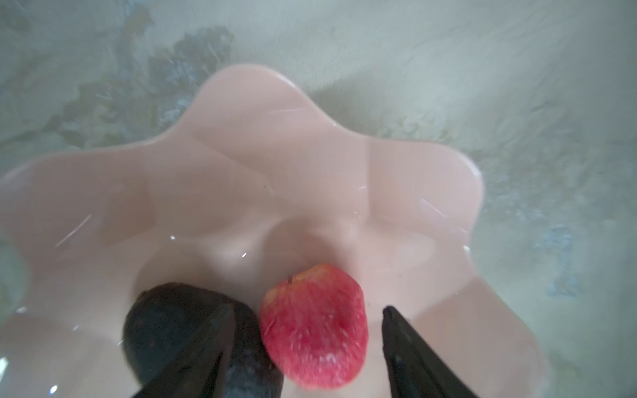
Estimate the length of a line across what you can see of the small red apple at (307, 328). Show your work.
Real span ≈ 5.6 cm
Opposite edges: (261, 335), (366, 321)
Apparent span = √((366 − 261)² + (335 − 321)²) = 106 px
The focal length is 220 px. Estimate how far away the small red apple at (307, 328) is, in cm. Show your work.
Depth = focal length × real span ÷ apparent span = 220 × 5.6 ÷ 106 = 11.6 cm
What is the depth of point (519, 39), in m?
0.163
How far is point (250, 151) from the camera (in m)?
0.113
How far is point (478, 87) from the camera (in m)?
0.163
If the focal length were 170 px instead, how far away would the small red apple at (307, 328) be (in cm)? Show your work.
Depth = focal length × real span ÷ apparent span = 170 × 5.6 ÷ 106 = 9.0 cm
